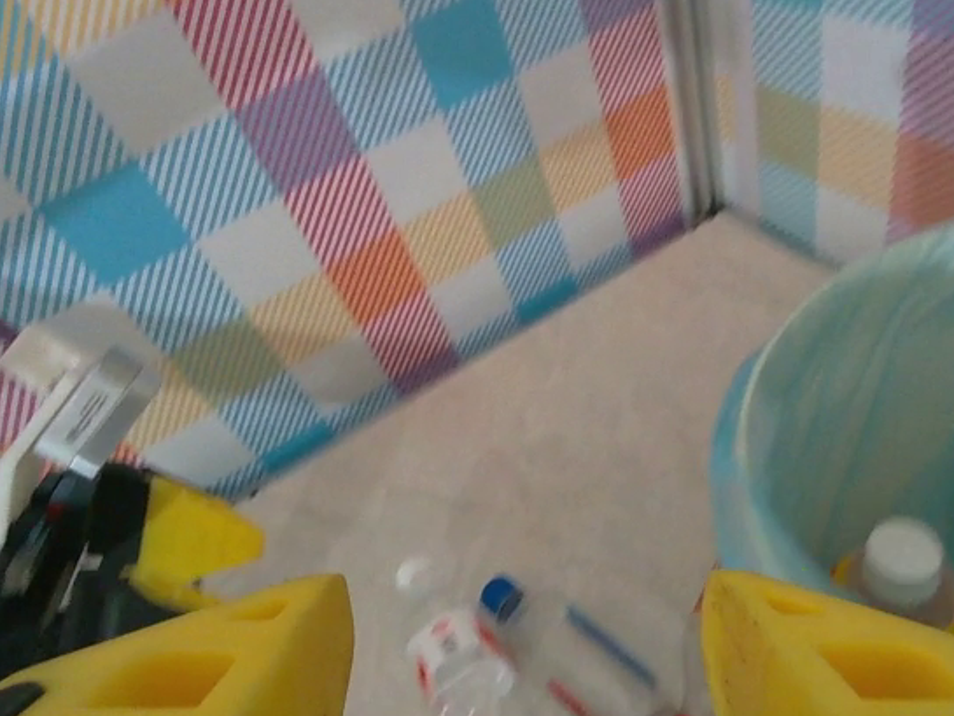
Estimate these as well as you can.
finger-to-white cap at (907,562) gap	27.0 centimeters
